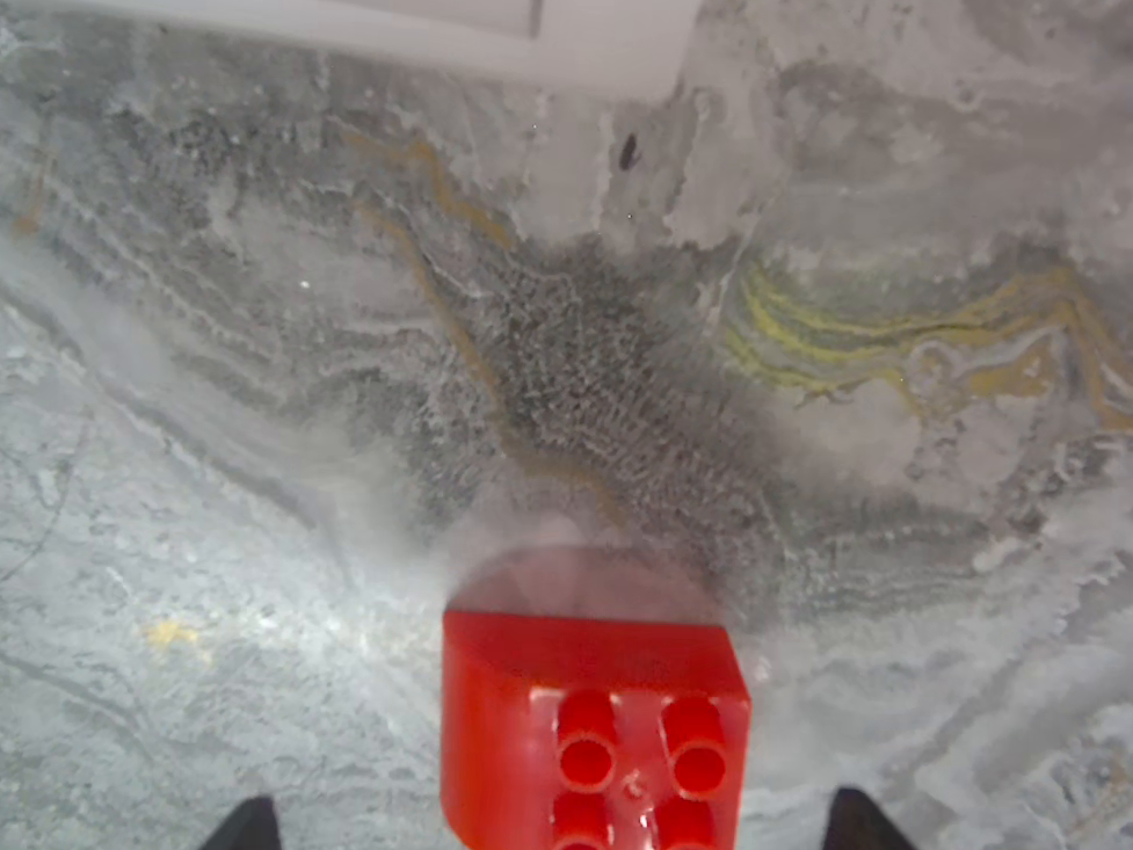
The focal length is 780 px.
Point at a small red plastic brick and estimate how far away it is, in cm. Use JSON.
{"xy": [590, 716], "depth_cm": 11.3}
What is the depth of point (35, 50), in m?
0.113
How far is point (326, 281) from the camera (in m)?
0.120
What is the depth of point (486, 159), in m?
0.115
